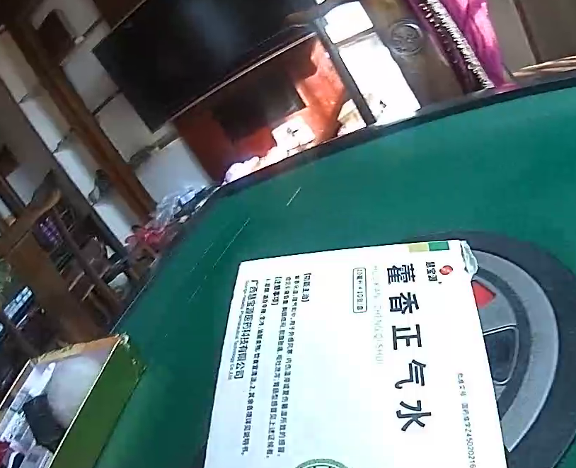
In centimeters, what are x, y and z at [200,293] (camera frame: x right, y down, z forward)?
(-10.3, 6.7, 50.5)

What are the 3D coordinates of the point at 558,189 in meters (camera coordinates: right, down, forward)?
(0.208, -0.046, 0.297)

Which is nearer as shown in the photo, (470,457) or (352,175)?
(470,457)

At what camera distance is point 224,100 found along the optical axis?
2456 millimetres

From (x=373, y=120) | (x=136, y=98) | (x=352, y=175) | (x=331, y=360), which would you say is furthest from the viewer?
(x=136, y=98)

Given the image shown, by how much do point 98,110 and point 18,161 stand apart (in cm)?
105.1

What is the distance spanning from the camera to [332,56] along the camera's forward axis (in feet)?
3.50

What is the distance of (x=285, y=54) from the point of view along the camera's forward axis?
2202 mm

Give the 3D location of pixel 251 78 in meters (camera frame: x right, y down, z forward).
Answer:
(-0.220, -0.873, 2.329)

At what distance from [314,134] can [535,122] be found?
204.1 centimetres

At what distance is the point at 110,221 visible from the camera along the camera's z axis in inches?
121.54

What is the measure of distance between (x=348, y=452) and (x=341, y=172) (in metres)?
0.51

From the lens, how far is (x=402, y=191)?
0.43 m

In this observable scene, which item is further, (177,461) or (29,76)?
(29,76)

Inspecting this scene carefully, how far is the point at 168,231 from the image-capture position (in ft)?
8.97

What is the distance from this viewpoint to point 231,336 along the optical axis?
0.12 m

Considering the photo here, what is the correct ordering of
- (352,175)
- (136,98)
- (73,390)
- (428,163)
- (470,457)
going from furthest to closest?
(136,98)
(352,175)
(428,163)
(73,390)
(470,457)

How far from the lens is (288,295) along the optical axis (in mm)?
125

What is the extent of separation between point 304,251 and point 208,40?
2.07 metres

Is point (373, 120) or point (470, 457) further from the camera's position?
point (373, 120)

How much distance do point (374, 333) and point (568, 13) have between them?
2080mm

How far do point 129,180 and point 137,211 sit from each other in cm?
23.5

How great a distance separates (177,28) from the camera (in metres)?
2.15
